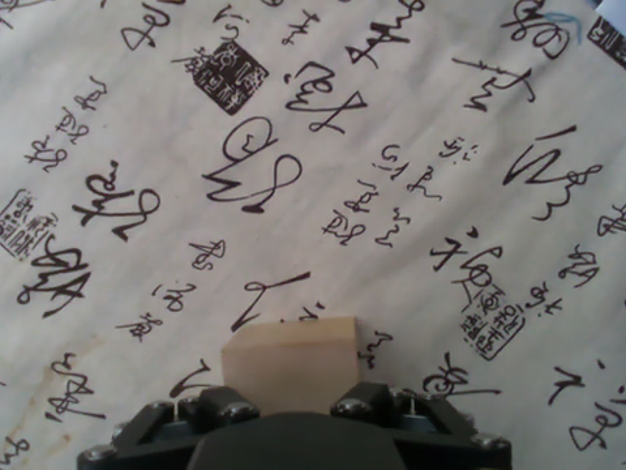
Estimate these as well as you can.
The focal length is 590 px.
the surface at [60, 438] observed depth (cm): 31.5
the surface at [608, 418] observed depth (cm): 29.6
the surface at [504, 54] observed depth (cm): 29.4
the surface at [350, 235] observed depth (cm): 30.1
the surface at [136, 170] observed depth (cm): 30.7
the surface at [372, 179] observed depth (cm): 30.0
